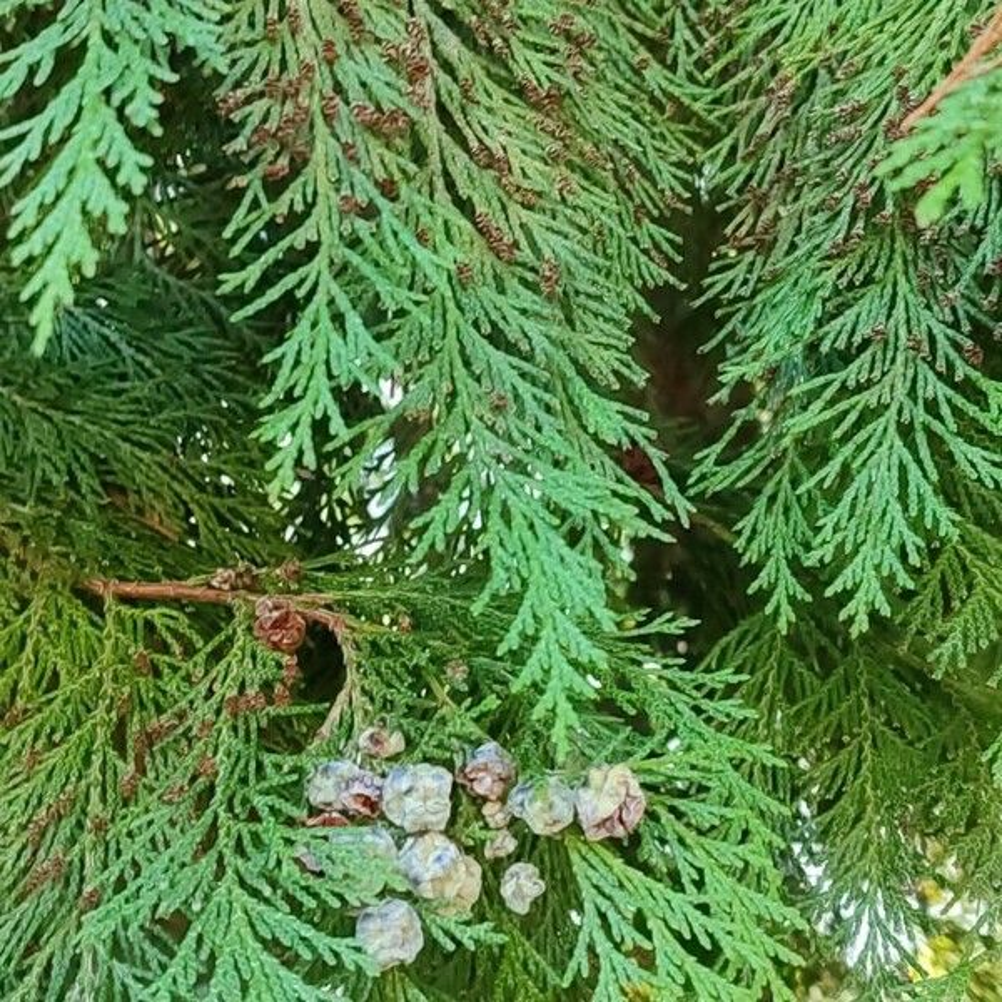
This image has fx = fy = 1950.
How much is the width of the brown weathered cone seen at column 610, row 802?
1.0 cm.
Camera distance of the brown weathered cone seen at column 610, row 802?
25.5 cm.
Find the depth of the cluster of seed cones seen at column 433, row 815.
24.9 cm.
